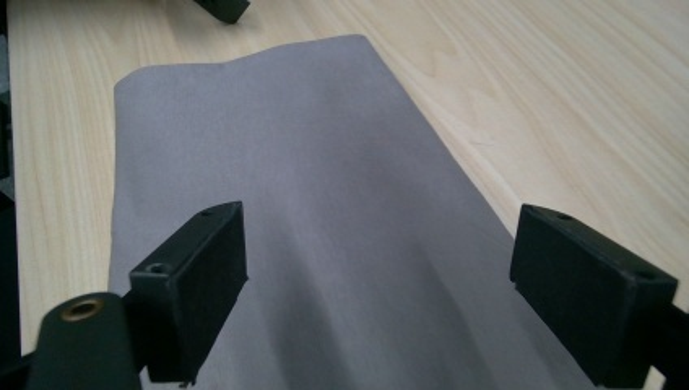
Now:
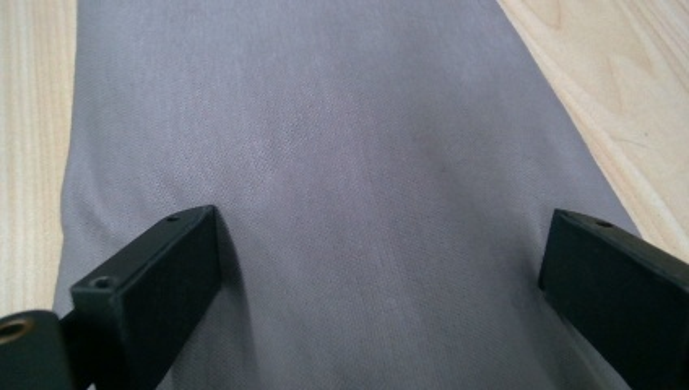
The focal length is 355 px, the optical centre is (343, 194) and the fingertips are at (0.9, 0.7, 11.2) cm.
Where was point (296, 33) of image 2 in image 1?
[256, 101]
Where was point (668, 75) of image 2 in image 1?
[506, 99]
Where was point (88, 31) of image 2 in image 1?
[127, 114]
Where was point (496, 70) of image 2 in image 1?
[384, 109]
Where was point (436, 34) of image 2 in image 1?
[345, 91]
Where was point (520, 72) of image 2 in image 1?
[401, 109]
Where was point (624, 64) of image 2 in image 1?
[478, 95]
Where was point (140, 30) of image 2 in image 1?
[160, 109]
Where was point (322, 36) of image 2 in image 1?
[271, 101]
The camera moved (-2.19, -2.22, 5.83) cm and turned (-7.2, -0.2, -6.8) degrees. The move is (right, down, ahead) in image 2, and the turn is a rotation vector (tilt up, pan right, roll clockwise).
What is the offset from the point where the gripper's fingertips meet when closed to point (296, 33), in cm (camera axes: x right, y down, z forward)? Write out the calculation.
In image 1: (256, 101)
Lens distortion: small
Corrected for the turn = (256, 101) rotated by (7.2, 0.2, 6.8) degrees = (268, 41)
Disparity in x = 268 - 296 = -28 px
Pixels from centre = 268 - 343 = -75 px
Depth = (focal length * move right - pixels from centre * move ahead) / disparity = (355 * (-2.19) - (-75) * 5.83) / (-28) = (-777.45 - (-437.25)) / (-28) = -340.2 / (-28) = 12.2 cm
Right of the camera = (x - centre x) * depth / focal length = (296 - 343) * 12.2 / 355 = -1.6 cm
Down from the camera = (y - centre y) * depth / focal length = (33 - 194) * 12.2 / 355 = -5.5 cm
Offset = (right, down, depth) - fingertips = (-1.6, -5.5, 12.2) - (0.9, 0.7, 11.2) = (-2.5, -6.2, 1.0) cm
If I closed now, would that point be between the fingertips? no
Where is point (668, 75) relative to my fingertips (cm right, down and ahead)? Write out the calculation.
In image 1: (506, 99)
Lens distortion: small
Corrected for the turn = (506, 99) rotated by (7.2, 0.2, 6.8) degrees = (527, 70)
Disparity in x = 527 - 668 = -141 px
Pixels from centre = 527 - 343 = 184 px
Depth = (focal length * move right - pixels from centre * move ahead) / disparity = (355 * (-2.19) - 184 * 5.83) / (-141) = (-777.45 - 1072.72) / (-141) = -1850.17 / (-141) = 13.1 cm
Right of the camera = (x - centre x) * depth / focal length = (668 - 343) * 13.1 / 355 = 12.0 cm
Down from the camera = (y - centre y) * depth / focal length = (75 - 194) * 13.1 / 355 = -4.4 cm
Offset = (right, down, depth) - fingertips = (12.0, -4.4, 13.1) - (0.9, 0.7, 11.2) = (11.1, -5.1, 1.9) cm
If I closed now, would that point be between the fingertips? no
